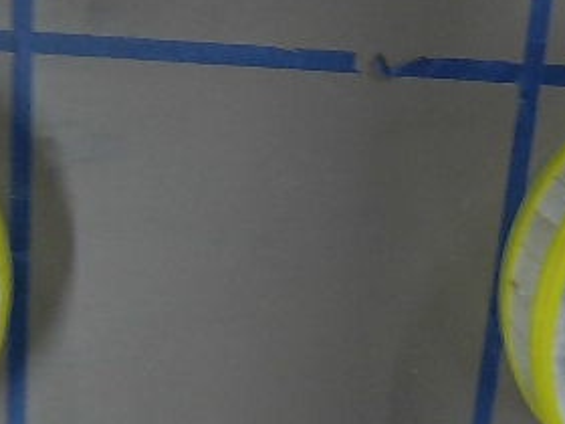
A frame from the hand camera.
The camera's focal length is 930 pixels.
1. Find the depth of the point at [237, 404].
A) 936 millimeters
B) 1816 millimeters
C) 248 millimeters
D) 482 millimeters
D)
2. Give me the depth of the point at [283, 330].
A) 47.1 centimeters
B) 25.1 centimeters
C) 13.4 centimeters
A)
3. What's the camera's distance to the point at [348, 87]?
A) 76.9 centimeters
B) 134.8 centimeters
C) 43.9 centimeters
C)
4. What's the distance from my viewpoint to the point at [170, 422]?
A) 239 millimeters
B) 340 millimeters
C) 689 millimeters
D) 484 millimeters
D)
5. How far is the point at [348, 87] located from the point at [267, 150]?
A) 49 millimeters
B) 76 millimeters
A)
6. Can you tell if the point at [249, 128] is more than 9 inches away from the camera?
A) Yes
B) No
A)
